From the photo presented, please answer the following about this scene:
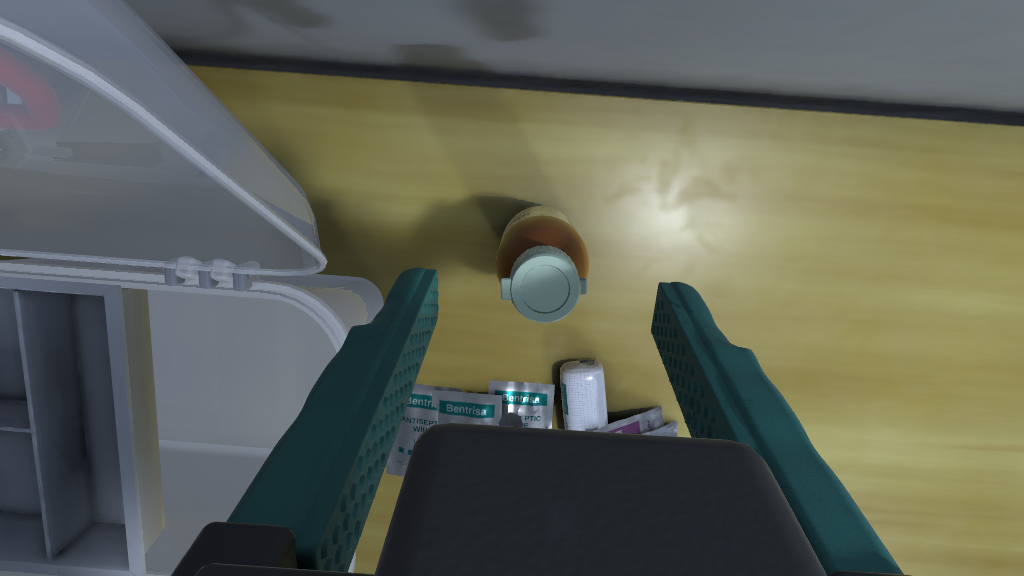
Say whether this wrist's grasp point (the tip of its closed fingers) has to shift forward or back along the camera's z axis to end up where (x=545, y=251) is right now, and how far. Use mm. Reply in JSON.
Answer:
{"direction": "forward", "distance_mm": 32}

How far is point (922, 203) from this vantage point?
0.308m

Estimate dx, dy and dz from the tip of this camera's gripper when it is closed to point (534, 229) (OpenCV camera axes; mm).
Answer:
(-1, -28, 60)

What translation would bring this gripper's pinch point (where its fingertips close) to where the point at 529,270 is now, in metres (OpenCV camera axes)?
(-0.004, -0.010, 0.028)

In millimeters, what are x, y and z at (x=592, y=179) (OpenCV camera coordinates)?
(45, -61, 311)

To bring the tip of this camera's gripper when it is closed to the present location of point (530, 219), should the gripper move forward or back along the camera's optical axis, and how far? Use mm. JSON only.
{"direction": "forward", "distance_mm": 74}

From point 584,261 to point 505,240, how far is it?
0.035 meters

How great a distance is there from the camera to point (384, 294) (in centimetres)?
33.0

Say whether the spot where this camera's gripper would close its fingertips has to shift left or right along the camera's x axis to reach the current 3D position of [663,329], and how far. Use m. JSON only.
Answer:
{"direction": "right", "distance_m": 0.031}

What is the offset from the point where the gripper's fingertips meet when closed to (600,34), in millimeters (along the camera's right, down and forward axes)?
(22, -96, 33)

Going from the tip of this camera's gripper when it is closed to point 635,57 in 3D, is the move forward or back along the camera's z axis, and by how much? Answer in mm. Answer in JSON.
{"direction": "forward", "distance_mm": 69}

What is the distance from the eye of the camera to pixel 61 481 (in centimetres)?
26.5

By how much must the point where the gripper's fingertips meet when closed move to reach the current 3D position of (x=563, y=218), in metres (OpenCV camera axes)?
(0.014, -0.037, 0.095)

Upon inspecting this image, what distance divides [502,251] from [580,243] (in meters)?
0.033

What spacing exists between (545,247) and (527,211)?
0.254ft

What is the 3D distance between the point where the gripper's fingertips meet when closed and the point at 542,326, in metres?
0.164

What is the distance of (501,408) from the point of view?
0.336 metres

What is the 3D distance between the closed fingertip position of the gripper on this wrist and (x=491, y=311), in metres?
0.163

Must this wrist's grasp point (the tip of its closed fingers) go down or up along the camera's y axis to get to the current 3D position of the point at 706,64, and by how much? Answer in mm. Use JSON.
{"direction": "up", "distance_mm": 101}

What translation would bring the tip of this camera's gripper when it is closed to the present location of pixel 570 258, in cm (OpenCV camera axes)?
(1.2, -1.5, 4.3)
